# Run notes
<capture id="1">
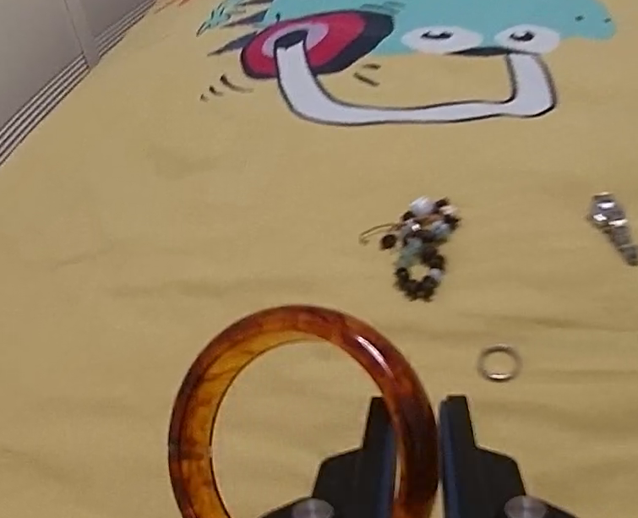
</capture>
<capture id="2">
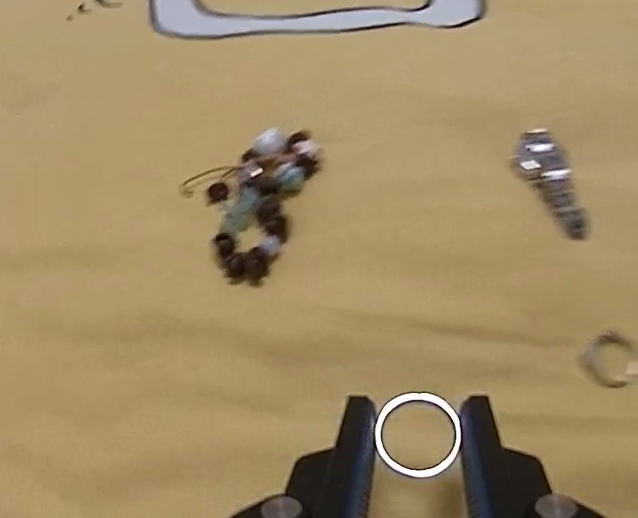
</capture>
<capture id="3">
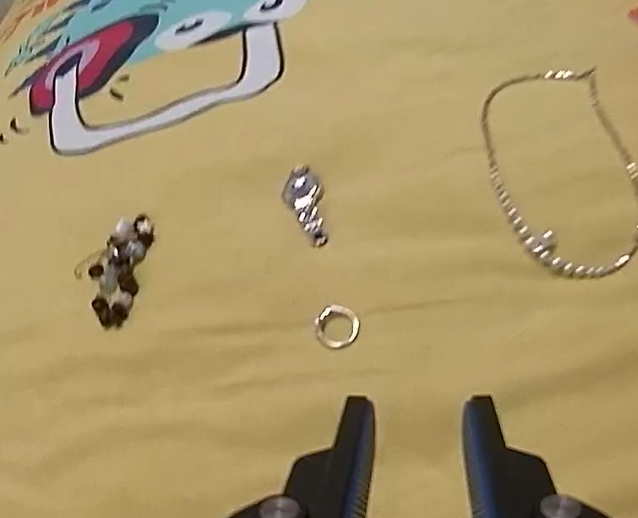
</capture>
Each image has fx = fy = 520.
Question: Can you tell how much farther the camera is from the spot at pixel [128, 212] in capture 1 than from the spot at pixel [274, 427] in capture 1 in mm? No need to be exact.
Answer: 174 mm

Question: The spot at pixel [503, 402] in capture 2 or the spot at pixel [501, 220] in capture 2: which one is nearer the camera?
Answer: The spot at pixel [503, 402] in capture 2

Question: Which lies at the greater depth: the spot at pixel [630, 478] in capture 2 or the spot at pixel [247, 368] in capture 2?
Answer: The spot at pixel [247, 368] in capture 2

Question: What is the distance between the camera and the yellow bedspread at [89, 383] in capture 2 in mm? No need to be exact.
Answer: 177 mm

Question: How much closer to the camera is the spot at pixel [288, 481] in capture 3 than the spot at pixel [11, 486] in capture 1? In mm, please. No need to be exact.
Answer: 168 mm

